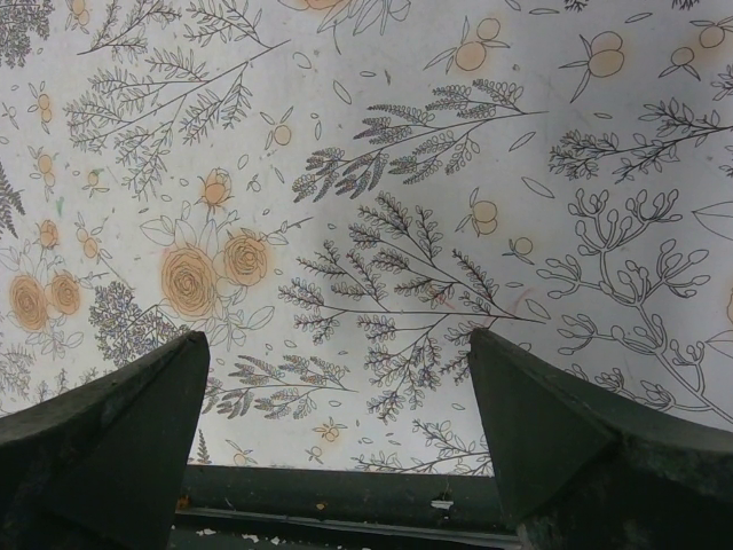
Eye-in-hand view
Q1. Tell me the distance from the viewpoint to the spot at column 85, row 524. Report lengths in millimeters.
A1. 76 millimeters

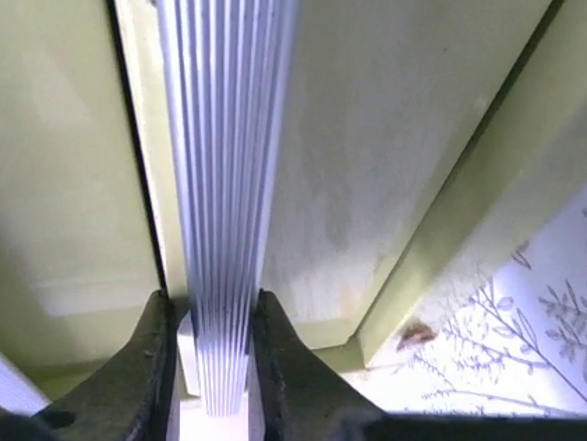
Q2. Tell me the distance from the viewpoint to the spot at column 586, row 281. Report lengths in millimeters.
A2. 122 millimeters

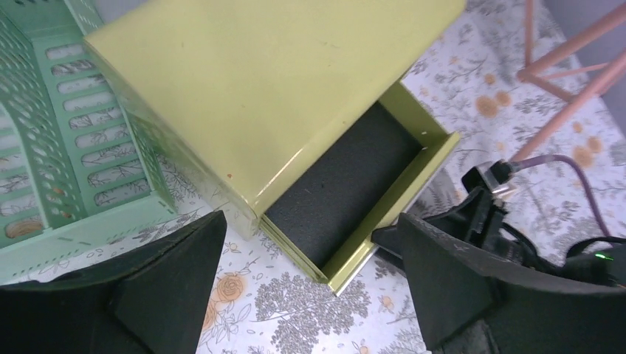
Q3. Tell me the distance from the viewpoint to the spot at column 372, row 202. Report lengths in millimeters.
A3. 396 millimeters

